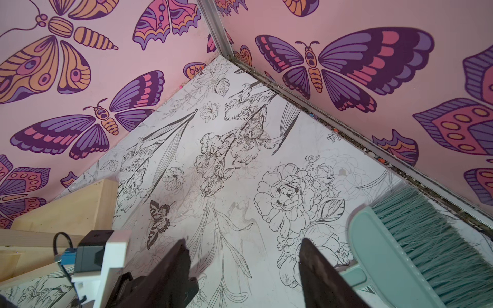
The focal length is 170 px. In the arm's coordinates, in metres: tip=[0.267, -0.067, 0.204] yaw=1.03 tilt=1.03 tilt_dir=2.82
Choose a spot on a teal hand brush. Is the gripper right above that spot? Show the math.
Teal hand brush: pixel (400, 253)
Where the gripper would land: (290, 256)
Error right in the image ≈ 0.133 m
Error up in the image ≈ 0.003 m
Image right, in the arm's axes = (cos(yaw), sin(yaw)) = (cos(1.03), sin(1.03)) = (0.515, 0.857)
Image up, in the arm's axes = (-sin(yaw), cos(yaw)) = (-0.857, 0.515)
Move = error right × image right + error up × image up = 0.133 × (0.515, 0.857) + 0.003 × (-0.857, 0.515) = (0.066, 0.116) m
Goal = tip + move = (0.267, -0.067) + (0.066, 0.116) = (0.333, 0.049) m
Distance to move = √(0.066² + 0.116²) = 0.133 m
Lined up (within 0.02 m)? 0.133 ≥ 0.02, so no
